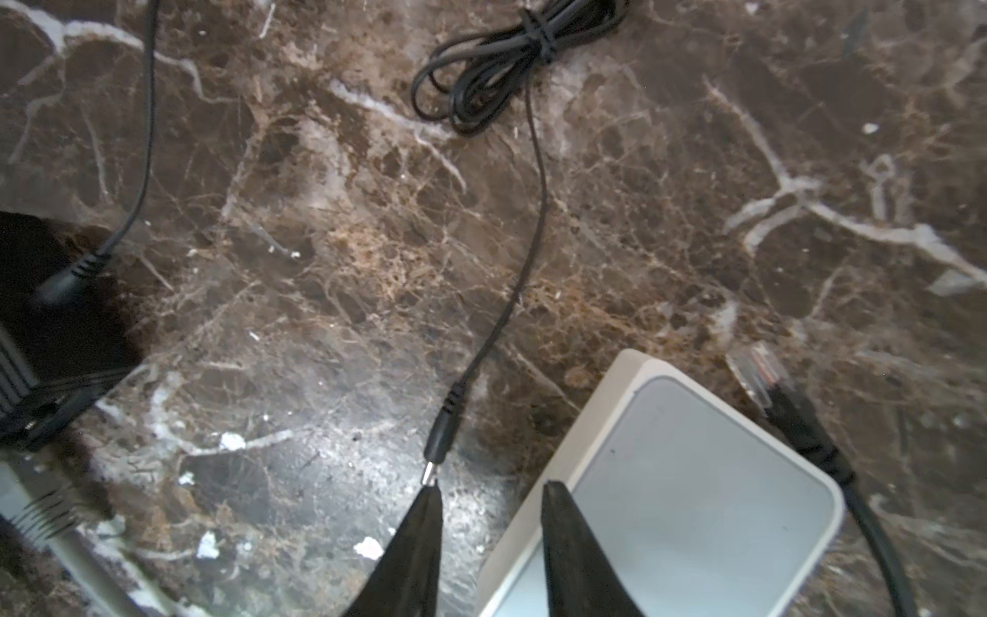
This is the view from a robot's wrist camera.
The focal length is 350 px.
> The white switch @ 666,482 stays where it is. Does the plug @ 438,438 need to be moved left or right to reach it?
right
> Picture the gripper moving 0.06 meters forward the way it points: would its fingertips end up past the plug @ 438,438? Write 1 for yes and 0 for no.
1
